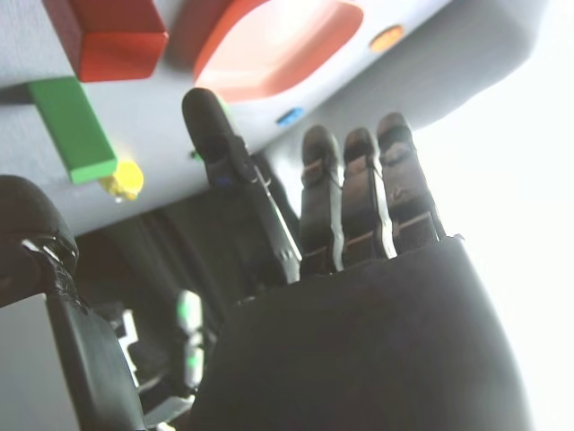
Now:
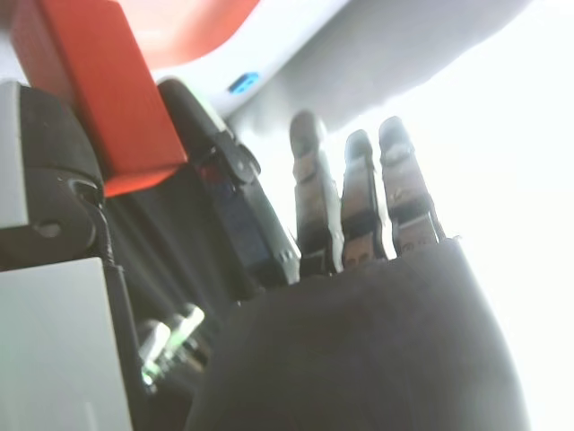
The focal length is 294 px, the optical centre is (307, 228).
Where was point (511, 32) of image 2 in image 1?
[516, 76]
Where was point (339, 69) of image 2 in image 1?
[370, 105]
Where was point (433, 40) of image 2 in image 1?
[452, 82]
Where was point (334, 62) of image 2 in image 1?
[367, 100]
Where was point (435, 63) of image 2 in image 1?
[453, 100]
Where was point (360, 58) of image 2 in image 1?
[389, 97]
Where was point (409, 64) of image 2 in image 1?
[431, 101]
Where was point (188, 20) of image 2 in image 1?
[276, 66]
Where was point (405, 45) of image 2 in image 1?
[428, 86]
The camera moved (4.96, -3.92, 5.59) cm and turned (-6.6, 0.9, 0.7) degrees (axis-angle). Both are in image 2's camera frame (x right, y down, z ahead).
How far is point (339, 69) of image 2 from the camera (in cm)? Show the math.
Same point in image 1: (370, 105)
Lens distortion: small
Without the rotation = (370, 105) rotated by (6.6, -0.9, -0.7) degrees = (367, 63)
Shift in x = 367 - 339 = 28 px
Pixels from centre = 367 - 307 = 60 px
Depth = (focal length × move right - pixels from centre × move ahead) / shift = (294 × 4.96 - 60 × 5.59) / 28 = (1458.24 - 335.4) / 28 = 1122.84 / 28 = 40.1 cm
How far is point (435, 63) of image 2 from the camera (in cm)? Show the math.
Same point in image 1: (453, 100)
Lens distortion: small
Without the rotation = (453, 100) rotated by (6.6, -0.9, -0.7) degrees = (454, 57)
Shift in x = 454 - 435 = 19 px
Pixels from centre = 454 - 307 = 147 px
Depth = (focal length × move right - pixels from centre × move ahead) / shift = (294 × 4.96 - 147 × 5.59) / 19 = (1458.24 - 821.73) / 19 = 636.51 / 19 = 33.5 cm
